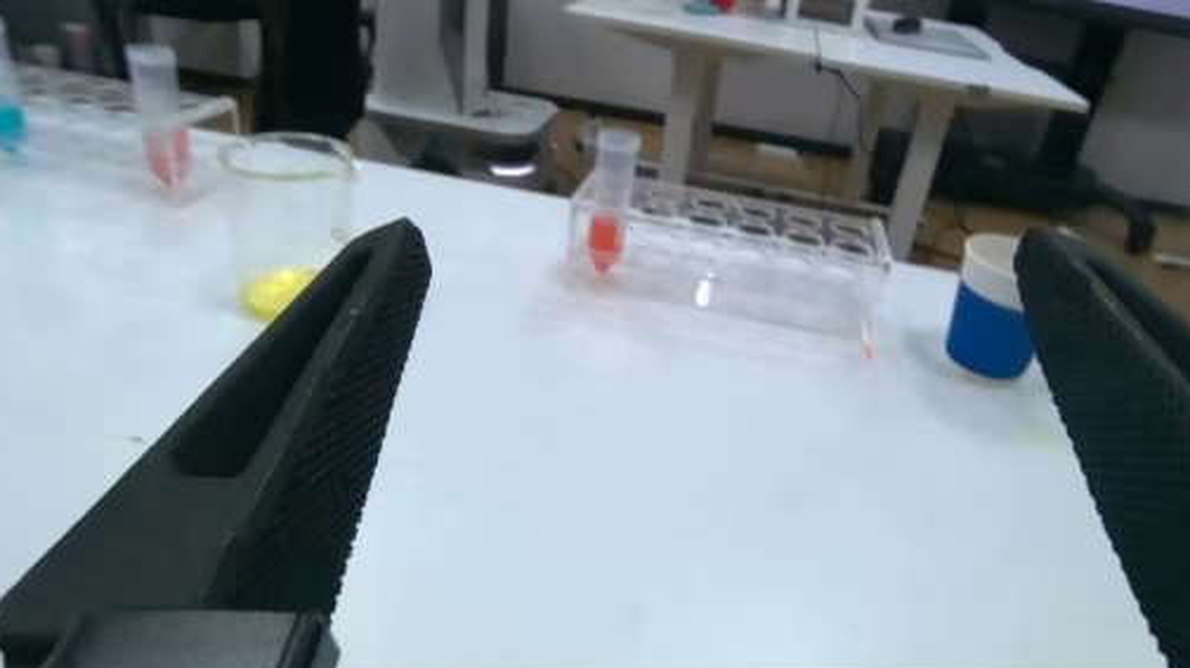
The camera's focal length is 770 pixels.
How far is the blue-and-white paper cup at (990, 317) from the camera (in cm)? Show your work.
Physical size ≈ 10.3 cm
Opposite edges: (990, 237), (990, 376)
Size in pixels = 376 − 237 = 139 px
Depth = focal length × physical size ÷ size in pixels = 770 × 10.3 ÷ 139 = 57.1 cm
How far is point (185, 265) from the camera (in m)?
0.560
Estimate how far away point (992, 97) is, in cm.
169.1
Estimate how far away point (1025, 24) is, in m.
3.044
